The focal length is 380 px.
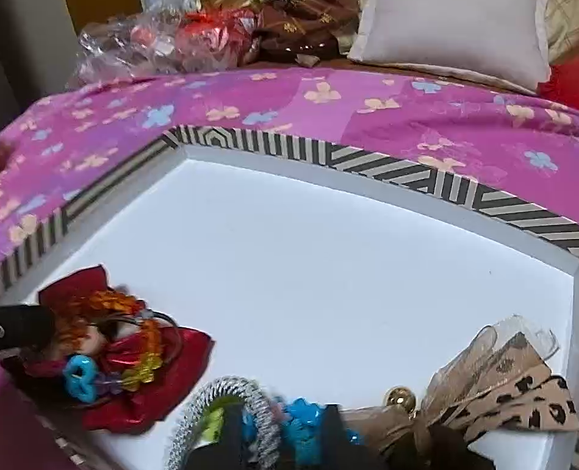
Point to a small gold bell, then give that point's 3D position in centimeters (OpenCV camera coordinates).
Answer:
(399, 398), at (4.4, 6.3, 13.3)

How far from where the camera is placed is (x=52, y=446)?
13.8 centimetres

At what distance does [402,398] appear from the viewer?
0.436ft

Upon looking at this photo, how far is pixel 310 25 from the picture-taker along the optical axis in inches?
27.04

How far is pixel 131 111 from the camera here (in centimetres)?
52.2

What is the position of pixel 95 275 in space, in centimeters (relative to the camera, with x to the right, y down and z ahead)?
(-10.7, 1.8, 18.9)

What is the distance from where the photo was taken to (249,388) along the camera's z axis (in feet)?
0.41

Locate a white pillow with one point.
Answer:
(451, 10)

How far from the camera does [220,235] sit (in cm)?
24.2

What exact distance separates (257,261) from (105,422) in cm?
12.4

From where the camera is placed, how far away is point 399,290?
0.629 feet

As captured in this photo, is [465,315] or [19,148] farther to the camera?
[19,148]

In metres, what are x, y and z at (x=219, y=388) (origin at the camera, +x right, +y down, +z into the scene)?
(-0.027, 0.057, 0.131)

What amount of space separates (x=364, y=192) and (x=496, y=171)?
0.14 metres

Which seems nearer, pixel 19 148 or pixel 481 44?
pixel 19 148

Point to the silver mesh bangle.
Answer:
[222, 388]

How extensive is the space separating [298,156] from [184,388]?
0.18 metres

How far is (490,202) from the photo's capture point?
0.20m

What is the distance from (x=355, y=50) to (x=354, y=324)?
0.69 meters

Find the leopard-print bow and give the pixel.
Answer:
(509,395)

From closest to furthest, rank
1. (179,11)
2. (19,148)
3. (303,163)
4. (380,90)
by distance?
(303,163) → (380,90) → (19,148) → (179,11)
